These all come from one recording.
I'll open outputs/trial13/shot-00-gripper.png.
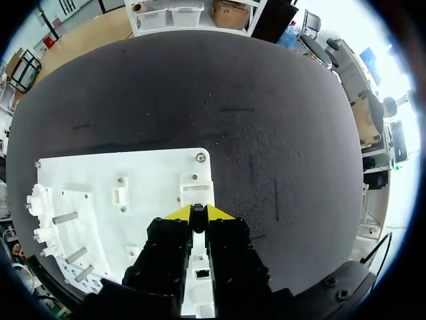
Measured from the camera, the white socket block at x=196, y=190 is 4.6 in away.
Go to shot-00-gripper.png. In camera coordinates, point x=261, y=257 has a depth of 5.5 in.
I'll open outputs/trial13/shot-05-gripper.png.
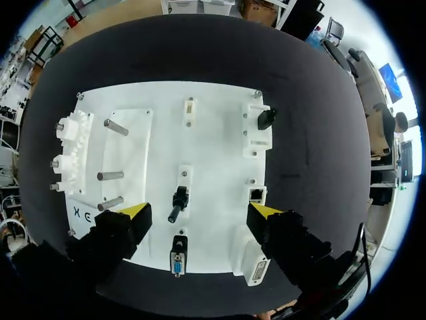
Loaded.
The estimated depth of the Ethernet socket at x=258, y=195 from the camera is 5.5 in.
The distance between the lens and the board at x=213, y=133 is 6.3 in.
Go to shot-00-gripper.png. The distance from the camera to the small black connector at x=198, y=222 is 3.6 in.
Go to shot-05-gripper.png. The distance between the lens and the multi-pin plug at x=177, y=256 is 4.1 in.
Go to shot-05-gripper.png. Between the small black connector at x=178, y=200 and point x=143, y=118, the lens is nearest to the small black connector at x=178, y=200.
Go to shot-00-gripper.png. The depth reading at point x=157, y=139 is 5.8 in.
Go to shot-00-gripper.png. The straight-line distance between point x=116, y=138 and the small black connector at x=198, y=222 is 5.1 in.
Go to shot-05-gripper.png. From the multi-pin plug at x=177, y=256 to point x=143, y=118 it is 6.0 in.
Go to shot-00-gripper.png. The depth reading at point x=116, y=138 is 5.6 in.
